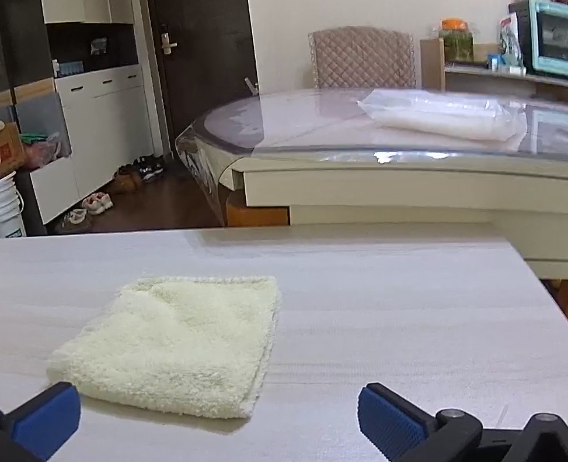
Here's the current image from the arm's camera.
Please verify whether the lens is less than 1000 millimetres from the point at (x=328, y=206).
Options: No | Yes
Yes
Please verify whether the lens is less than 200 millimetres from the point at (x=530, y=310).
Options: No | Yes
No
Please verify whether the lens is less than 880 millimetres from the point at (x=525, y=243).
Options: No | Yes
Yes
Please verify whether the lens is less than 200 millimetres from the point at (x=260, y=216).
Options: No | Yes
No
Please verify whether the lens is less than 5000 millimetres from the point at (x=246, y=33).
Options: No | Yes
Yes
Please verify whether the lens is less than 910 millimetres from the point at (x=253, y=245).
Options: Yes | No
Yes
